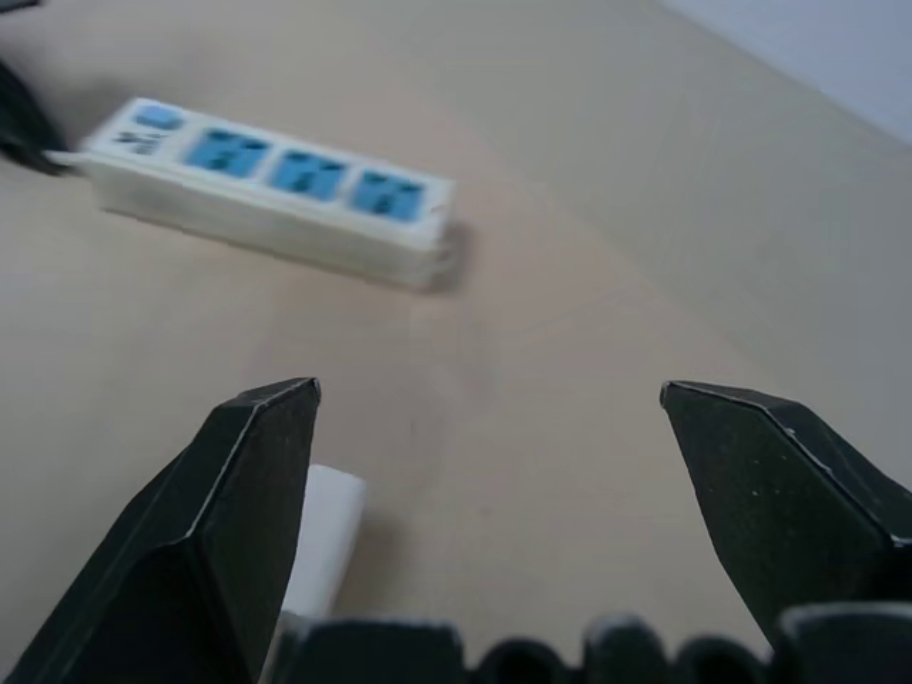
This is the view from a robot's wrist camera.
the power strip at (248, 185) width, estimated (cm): 5.8
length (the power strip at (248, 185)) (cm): 16.5
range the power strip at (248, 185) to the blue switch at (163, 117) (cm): 6.0
